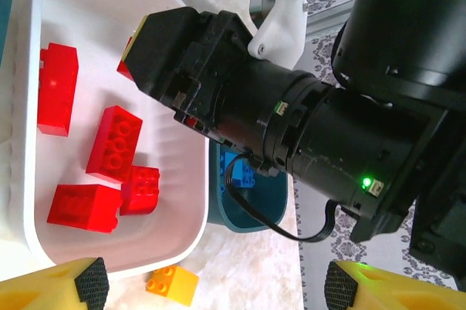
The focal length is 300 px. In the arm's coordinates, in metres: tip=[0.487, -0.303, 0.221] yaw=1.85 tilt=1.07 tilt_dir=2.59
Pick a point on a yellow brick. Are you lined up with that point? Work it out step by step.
Yellow brick: pixel (171, 282)
Going straight down, the gripper lands at: (30, 247)
Offset right in the picture ≈ 0.147 m
Offset up in the picture ≈ -0.045 m
Picture right, in the arm's axes = (cos(yaw), sin(yaw)) = (cos(1.85), sin(1.85)) = (-0.276, 0.961)
Picture up, in the arm's axes = (-sin(yaw), cos(yaw)) = (-0.961, -0.276)
Move = offset right · picture right + offset up · picture up = 0.147 · (-0.276, 0.961) + (-0.045) · (-0.961, -0.276) = (0.003, 0.154) m
Target = tip + move = (0.487, -0.303) + (0.003, 0.154) = (0.490, -0.149) m
Distance to move = √(0.003² + 0.154²) = 0.154 m
Lined up (within 0.02 m)? 0.154 ≥ 0.02, so no
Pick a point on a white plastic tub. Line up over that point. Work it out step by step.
White plastic tub: pixel (92, 14)
Going straight down, the gripper lands at: (30, 247)
Offset right in the picture ≈ 0.053 m
Offset up in the picture ≈ 0.202 m
Picture right, in the arm's axes = (cos(yaw), sin(yaw)) = (cos(1.85), sin(1.85)) = (-0.276, 0.961)
Picture up, in the arm's axes = (-sin(yaw), cos(yaw)) = (-0.961, -0.276)
Move = offset right · picture right + offset up · picture up = 0.053 · (-0.276, 0.961) + 0.202 · (-0.961, -0.276) = (-0.209, -0.005) m
Target = tip + move = (0.487, -0.303) + (-0.209, -0.005) = (0.278, -0.308) m
Distance to move = √((-0.209)² + (-0.005)²) = 0.209 m
Lined up before the move (within 0.02 m)? 0.209 ≥ 0.02, so no
